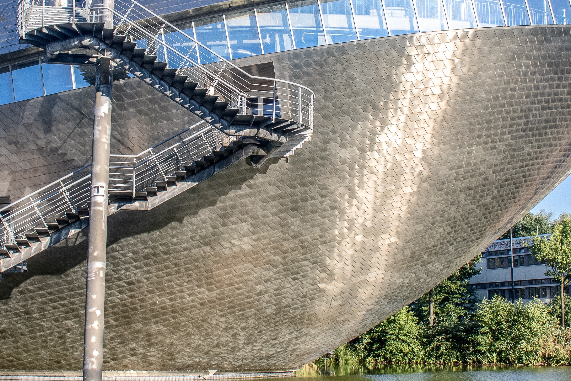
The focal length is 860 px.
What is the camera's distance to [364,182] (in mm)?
24480

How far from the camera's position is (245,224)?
24.0 meters

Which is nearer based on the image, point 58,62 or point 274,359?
point 58,62

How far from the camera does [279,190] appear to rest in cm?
2382

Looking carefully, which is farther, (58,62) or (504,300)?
(504,300)

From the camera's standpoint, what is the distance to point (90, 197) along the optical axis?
20.4m

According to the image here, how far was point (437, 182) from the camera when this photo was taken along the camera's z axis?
83.4 ft

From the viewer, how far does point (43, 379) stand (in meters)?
26.4

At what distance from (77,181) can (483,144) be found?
11813mm

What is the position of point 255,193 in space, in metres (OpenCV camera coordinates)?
(-0.84, 0.07, 23.69)

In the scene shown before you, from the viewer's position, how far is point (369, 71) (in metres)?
23.6

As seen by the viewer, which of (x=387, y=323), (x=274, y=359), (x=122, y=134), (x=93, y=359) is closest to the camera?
(x=93, y=359)

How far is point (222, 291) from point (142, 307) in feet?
7.80

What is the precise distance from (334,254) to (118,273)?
627cm

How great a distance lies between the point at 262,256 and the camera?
2462cm

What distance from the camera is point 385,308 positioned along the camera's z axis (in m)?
28.8

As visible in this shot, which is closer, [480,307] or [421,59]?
[421,59]

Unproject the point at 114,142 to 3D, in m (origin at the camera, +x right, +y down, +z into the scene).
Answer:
(-4.70, -1.33, 23.49)

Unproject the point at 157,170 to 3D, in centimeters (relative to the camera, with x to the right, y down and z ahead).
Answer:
(-337, -54, 2257)

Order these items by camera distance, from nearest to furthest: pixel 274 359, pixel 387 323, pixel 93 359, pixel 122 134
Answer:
pixel 93 359
pixel 122 134
pixel 274 359
pixel 387 323

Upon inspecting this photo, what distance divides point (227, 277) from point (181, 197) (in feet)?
9.52

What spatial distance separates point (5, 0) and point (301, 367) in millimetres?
15841

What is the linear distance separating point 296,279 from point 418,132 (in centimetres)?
560
